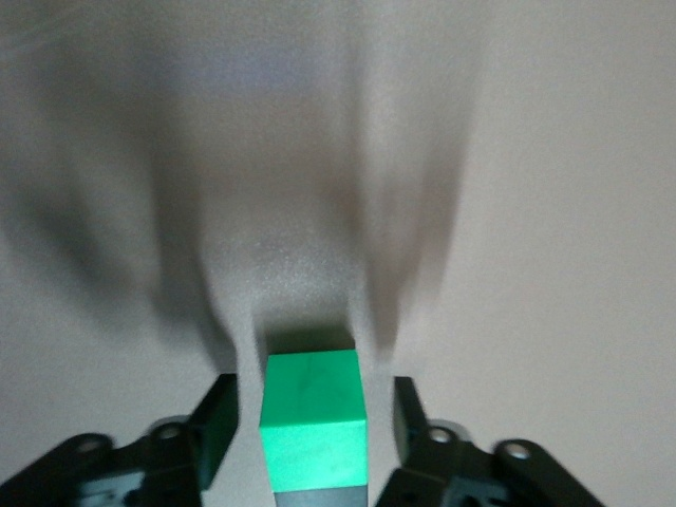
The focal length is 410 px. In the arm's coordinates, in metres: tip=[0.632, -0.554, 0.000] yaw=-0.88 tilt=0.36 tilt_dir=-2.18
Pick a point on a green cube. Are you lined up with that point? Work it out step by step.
Green cube: at (312, 417)
Going straight down, the gripper lands at: (315, 412)
Offset right in the image ≈ -0.001 m
Offset up in the image ≈ 0.022 m
Image right, in the arm's axes = (cos(yaw), sin(yaw)) = (cos(-0.88), sin(-0.88)) = (0.637, -0.771)
Image up, in the arm's axes = (-sin(yaw), cos(yaw)) = (0.771, 0.637)
Move = offset right × image right + offset up × image up = -0.001 × (0.637, -0.771) + 0.022 × (0.771, 0.637) = (0.016, 0.015) m
New position = tip + move = (0.632, -0.554) + (0.016, 0.015) = (0.648, -0.539) m
Distance to move = √(0.016² + 0.015²) = 0.022 m
Lined up (within 0.02 m)? 0.022 ≥ 0.02, so no
